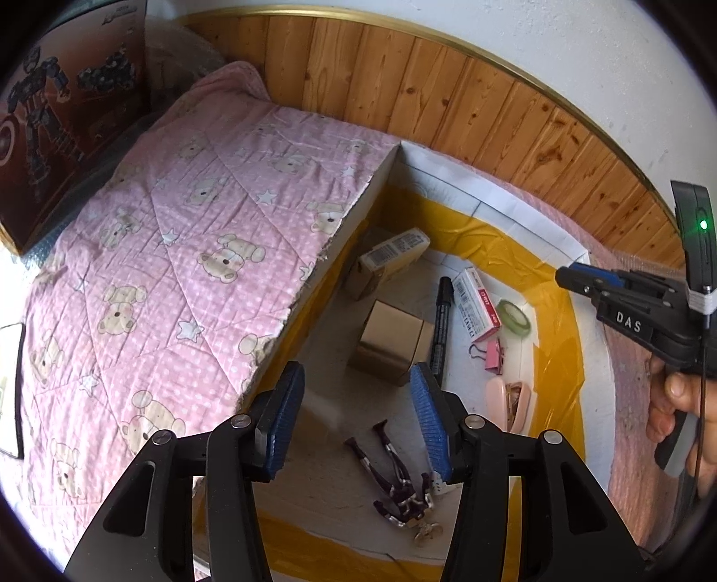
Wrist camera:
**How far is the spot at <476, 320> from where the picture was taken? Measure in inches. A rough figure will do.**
approx. 10 inches

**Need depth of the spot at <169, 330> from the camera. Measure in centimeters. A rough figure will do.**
approx. 21 centimeters

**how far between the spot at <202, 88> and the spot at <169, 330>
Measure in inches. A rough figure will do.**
approx. 18 inches

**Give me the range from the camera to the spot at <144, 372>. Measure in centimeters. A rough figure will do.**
approx. 18 centimeters

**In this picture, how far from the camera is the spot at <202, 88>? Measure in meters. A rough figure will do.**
approx. 0.35 meters

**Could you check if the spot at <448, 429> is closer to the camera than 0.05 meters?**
no

